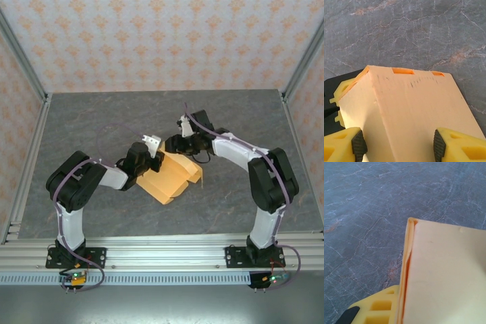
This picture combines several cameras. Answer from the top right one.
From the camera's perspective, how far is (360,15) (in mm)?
244

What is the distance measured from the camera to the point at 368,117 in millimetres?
88

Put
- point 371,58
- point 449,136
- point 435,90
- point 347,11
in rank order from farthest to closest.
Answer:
point 347,11
point 371,58
point 435,90
point 449,136

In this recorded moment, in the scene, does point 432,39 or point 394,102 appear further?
point 432,39

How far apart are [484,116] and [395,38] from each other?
5.13 inches

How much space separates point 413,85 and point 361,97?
33mm

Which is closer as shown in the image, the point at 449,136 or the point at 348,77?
the point at 449,136

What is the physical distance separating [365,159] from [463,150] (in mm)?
52

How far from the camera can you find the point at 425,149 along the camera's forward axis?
3.47 inches

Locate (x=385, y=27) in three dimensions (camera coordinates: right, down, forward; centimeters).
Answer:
(-2.5, -7.0, 21.6)

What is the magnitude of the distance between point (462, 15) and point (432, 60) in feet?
0.172

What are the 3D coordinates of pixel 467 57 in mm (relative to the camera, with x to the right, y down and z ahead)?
(59, -23, 159)

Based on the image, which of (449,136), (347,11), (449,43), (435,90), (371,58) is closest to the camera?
(449,136)

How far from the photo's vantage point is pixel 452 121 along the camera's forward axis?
0.121m

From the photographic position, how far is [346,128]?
108 millimetres

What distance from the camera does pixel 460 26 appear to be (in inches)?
6.38

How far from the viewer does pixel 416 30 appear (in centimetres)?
19.0

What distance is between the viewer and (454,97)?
14.4 centimetres

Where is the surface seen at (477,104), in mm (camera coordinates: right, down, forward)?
(65, 21, 155)

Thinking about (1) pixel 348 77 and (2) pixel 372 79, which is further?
(1) pixel 348 77

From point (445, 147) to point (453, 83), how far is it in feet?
0.290

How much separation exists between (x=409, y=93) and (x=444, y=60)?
85mm

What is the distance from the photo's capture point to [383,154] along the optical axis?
7.9 centimetres
